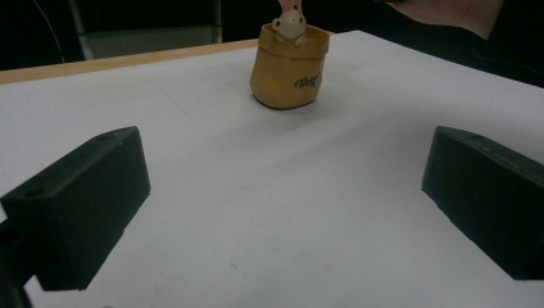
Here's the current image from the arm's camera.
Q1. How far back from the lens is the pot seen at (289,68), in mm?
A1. 289 mm

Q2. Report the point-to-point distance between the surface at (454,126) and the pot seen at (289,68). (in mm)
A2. 213 mm

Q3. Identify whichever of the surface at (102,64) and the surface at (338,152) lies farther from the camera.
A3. The surface at (102,64)

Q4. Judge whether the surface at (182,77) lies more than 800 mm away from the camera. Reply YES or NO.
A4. NO

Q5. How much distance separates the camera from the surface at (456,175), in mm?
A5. 84 mm

